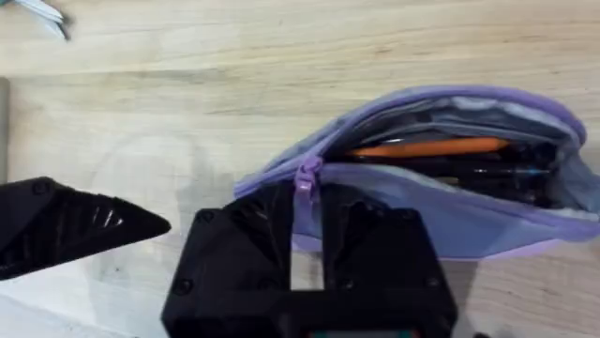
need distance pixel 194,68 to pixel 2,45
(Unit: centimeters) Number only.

33.3

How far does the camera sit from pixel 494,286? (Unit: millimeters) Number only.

239

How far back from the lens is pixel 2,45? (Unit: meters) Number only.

0.472

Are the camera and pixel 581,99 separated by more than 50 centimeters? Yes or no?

no

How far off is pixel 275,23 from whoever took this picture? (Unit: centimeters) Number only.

32.3

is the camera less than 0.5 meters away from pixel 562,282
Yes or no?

yes

